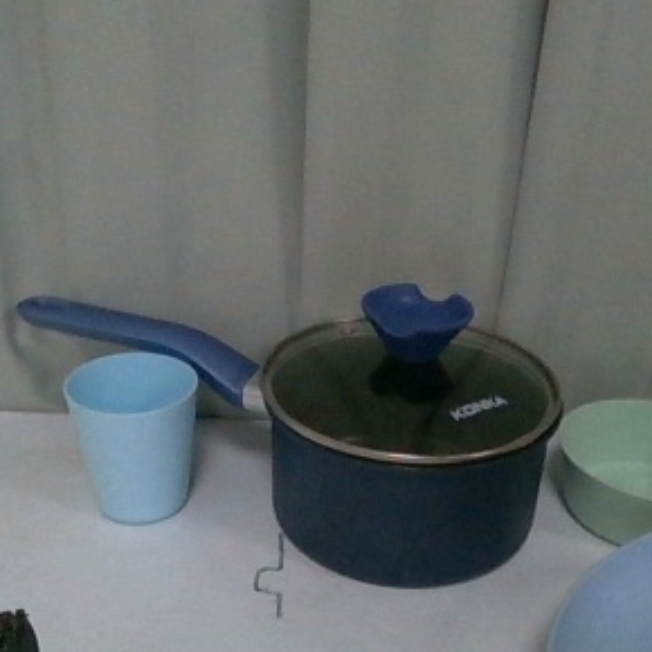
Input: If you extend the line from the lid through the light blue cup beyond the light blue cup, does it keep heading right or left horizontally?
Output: left
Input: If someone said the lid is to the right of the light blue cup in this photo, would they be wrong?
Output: no
